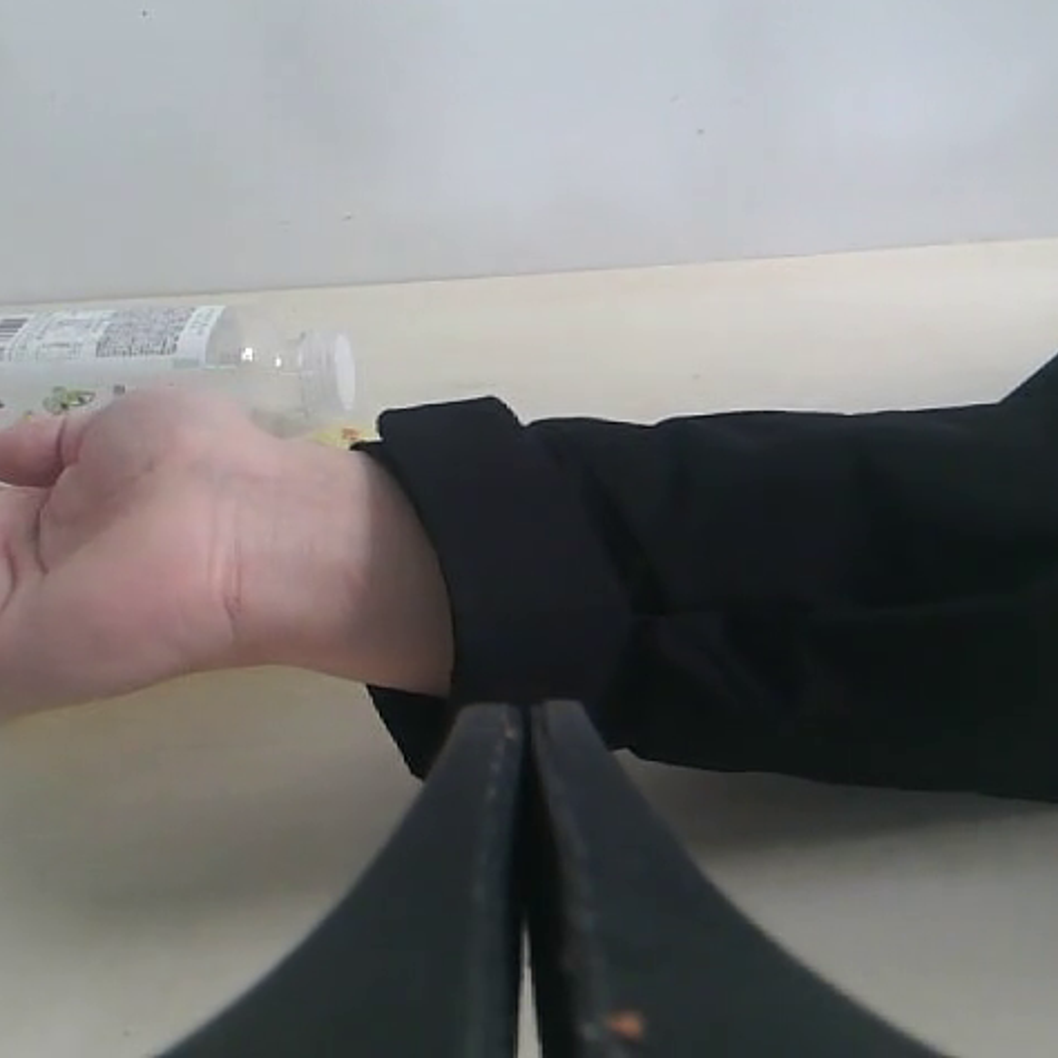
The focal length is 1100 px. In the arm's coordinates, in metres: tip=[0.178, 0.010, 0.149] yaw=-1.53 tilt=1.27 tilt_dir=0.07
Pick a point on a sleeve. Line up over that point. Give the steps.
Sleeve: pixel (802, 568)
Where the gripper would land: below the picture
Gap right in the picture: about 0.068 m
Gap up in the picture: about 0.133 m
Picture right, in the arm's axes = (cos(yaw), sin(yaw)) = (cos(-1.53), sin(-1.53)) = (0.041, -0.999)
Picture up, in the arm's axes = (-sin(yaw), cos(yaw)) = (0.999, 0.041)
Move = gap right * picture right + gap up * picture up = 0.068 * (0.041, -0.999) + 0.133 * (0.999, 0.041) = (0.136, -0.062) m
New position = tip + move = (0.178, 0.010) + (0.136, -0.062) = (0.314, -0.052) m
Distance to move = sqrt(0.136^2 + (-0.062)^2) = 0.149 m
Lined up to begin with (within 0.02 m)? 0.149 >= 0.02, so no
